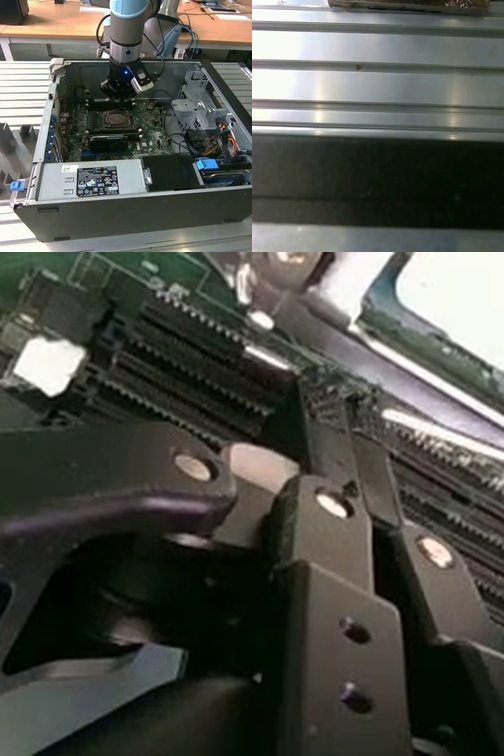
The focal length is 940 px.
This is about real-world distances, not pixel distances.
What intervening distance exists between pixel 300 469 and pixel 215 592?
29 millimetres

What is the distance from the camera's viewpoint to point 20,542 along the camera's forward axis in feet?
0.291

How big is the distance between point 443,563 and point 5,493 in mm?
61

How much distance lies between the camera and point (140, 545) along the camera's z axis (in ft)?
0.348

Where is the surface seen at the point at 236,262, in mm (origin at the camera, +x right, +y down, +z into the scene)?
(-2, -39, 152)

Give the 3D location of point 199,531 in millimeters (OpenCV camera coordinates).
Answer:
(-6, 3, 108)

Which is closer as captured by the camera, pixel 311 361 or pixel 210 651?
pixel 210 651

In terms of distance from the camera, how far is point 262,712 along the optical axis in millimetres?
82

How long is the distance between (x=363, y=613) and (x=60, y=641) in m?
0.035

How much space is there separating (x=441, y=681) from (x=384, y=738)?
2.3 cm

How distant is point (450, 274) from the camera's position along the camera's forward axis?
145 millimetres

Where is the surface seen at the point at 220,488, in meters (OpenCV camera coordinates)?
(-0.004, -0.002, 0.110)

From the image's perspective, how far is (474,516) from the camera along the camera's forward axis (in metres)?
0.178

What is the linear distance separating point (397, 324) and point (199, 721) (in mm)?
92

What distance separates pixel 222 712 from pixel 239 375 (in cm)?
8.9

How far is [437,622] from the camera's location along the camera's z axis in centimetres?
10.8

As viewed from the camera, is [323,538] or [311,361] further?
[311,361]

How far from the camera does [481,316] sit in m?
0.148

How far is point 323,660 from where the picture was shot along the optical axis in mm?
85

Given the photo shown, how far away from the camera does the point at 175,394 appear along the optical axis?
165mm
